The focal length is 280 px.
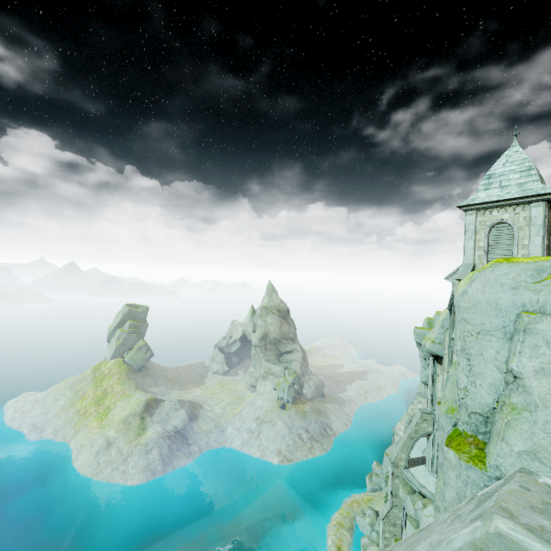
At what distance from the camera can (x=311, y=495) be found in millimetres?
48812

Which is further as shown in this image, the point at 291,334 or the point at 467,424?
the point at 291,334

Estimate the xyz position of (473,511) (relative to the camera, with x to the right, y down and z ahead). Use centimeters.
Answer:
(154, 184, 215)

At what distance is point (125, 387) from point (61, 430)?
1362cm

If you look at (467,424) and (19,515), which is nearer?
(467,424)

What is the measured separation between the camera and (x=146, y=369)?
7450 centimetres

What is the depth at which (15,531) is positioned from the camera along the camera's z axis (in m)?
42.0

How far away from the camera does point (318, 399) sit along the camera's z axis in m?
69.4

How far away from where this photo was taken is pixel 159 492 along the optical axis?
152 ft

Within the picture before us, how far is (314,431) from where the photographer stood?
59625 millimetres

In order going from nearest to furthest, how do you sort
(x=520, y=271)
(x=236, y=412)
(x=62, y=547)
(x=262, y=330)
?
(x=520, y=271)
(x=62, y=547)
(x=236, y=412)
(x=262, y=330)

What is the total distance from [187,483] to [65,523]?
17.9m

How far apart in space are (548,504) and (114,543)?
190 ft

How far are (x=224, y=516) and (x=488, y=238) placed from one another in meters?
54.5

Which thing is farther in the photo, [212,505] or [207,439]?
[207,439]

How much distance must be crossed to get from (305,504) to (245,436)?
16.4 meters

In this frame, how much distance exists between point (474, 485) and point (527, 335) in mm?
3218

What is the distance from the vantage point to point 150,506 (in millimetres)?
44000

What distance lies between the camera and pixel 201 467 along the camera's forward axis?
51875 millimetres

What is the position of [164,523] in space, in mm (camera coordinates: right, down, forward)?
(-17179, 38570, 42781)

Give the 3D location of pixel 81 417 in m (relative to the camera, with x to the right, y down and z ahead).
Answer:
(-42.52, 31.02, 60.34)

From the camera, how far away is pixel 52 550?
129ft

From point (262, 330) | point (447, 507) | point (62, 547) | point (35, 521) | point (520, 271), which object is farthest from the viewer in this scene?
point (262, 330)
